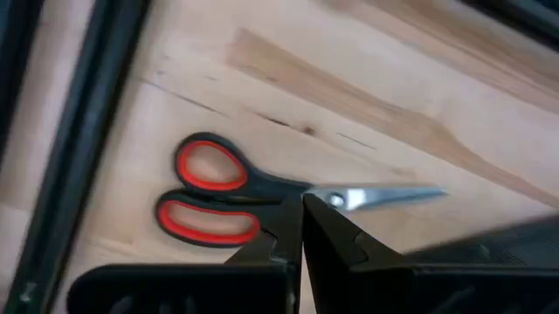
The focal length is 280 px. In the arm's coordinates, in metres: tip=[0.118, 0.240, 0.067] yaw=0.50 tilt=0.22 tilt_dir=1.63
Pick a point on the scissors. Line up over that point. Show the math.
Scissors: pixel (253, 200)
Going straight down, the gripper lands at: (286, 170)
Gap right in the image ≈ -0.021 m
Gap up in the image ≈ -0.018 m
Image right, in the arm's axes = (cos(yaw), sin(yaw)) = (cos(0.50), sin(0.50)) = (0.878, 0.479)
Image up, in the arm's axes = (-sin(yaw), cos(yaw)) = (-0.479, 0.878)
Move = gap right × image right + gap up × image up = -0.021 × (0.878, 0.479) + (-0.018) × (-0.479, 0.878) = (-0.010, -0.026) m
Target = tip + move = (0.118, 0.240) + (-0.010, -0.026) = (0.108, 0.214) m
Length of the move = √((-0.010)² + (-0.026)²) = 0.028 m
Lined up before moving (within 0.02 m)? 0.028 ≥ 0.02, so no
